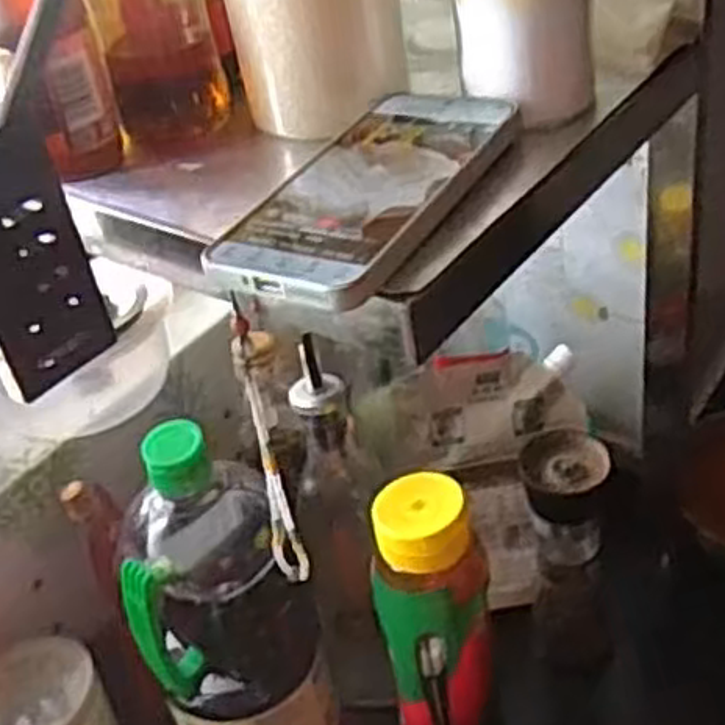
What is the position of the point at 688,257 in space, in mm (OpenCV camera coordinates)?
(203, -66, 600)

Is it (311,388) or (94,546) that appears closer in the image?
(311,388)

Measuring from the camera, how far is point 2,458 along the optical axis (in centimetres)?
68.5

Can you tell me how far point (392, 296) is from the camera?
35.9 centimetres

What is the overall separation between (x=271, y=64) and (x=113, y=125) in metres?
0.082

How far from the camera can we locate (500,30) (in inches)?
16.77

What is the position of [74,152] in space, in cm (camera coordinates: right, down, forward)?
(-13.5, -9.9, 46.3)

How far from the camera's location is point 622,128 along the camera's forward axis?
461 mm

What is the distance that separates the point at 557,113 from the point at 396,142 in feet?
0.265

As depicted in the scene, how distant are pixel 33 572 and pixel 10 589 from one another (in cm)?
1.9

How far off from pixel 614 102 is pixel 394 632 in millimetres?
316

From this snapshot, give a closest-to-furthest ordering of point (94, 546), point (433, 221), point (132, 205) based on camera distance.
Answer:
point (433, 221), point (132, 205), point (94, 546)

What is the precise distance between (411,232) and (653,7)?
20.7cm

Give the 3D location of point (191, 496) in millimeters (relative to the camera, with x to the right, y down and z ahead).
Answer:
(-96, 74, 567)

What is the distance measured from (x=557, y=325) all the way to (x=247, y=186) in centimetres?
40.2

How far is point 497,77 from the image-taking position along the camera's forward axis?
1.442 ft

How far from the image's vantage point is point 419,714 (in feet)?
1.974

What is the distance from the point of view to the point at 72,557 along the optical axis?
72.8 centimetres

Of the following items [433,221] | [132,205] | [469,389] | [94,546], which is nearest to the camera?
[433,221]

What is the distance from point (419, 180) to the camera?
39.6cm

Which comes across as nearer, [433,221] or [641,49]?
[433,221]

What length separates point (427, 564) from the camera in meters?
0.553

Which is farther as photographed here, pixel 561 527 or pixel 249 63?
pixel 561 527
